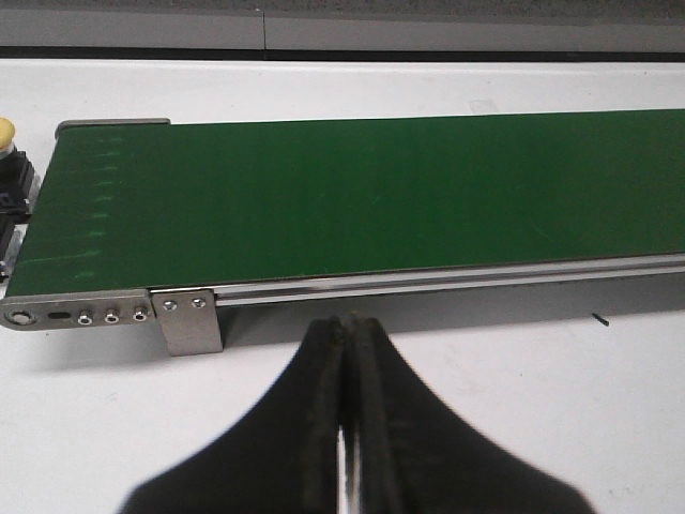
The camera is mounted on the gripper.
**Out of the point at (x=666, y=123) and the point at (x=394, y=371), which is closer in? Reply in plain English.**
That's the point at (x=394, y=371).

**depth from camera for the point at (x=475, y=178)
Reply in plain English.**
That's 37.8 centimetres.

**For my depth test, please say which of the point at (x=158, y=214) and the point at (x=399, y=147) is the farther object. Reply in plain English.**
It would be the point at (x=399, y=147).

